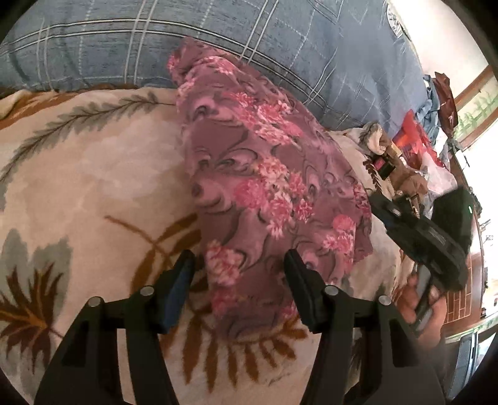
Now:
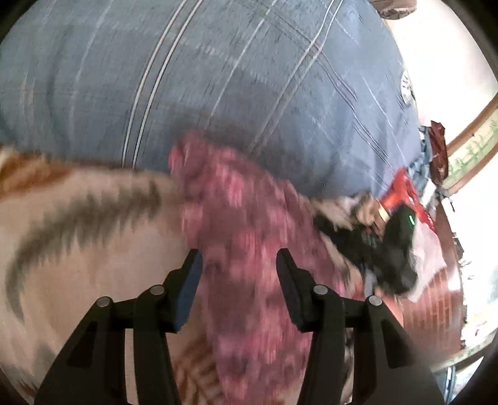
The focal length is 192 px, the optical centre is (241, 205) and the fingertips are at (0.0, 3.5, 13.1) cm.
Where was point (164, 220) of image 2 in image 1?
[161, 112]
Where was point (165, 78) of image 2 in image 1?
[160, 3]
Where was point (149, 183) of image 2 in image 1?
[147, 93]
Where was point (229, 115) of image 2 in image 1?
[216, 27]
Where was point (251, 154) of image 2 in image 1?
[242, 62]
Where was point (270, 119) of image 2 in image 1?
[254, 30]
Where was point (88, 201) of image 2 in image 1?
[89, 106]
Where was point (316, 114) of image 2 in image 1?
[299, 27]
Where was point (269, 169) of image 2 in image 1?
[263, 73]
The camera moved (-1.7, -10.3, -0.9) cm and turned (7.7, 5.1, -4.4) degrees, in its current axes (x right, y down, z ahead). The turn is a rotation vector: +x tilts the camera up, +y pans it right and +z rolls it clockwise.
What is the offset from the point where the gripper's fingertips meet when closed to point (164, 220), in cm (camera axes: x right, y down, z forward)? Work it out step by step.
Match in image 1: (161, 112)
Lens distortion: too large to triangulate
Depth by eye ≈ 20.1 cm
Right of the camera ≈ -8.6 cm
Down from the camera ≈ 1.7 cm
Offset = (right, down, depth) − fingertips = (-8.6, 1.7, 20.1) − (0.0, 3.5, 13.1) = (-8.6, -1.8, 7.0) cm
Would closing now pinch that exact spot? no
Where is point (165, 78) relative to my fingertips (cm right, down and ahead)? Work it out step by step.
Match in image 1: (160, 3)
Lens distortion: too large to triangulate
Depth by eye ≈ 13.7 cm
Right of the camera ≈ -7.0 cm
Down from the camera ≈ -11.6 cm
Offset = (right, down, depth) − fingertips = (-7.0, -11.6, 13.7) − (0.0, 3.5, 13.1) = (-7.0, -15.1, 0.6) cm
Would closing now pinch that exact spot? no
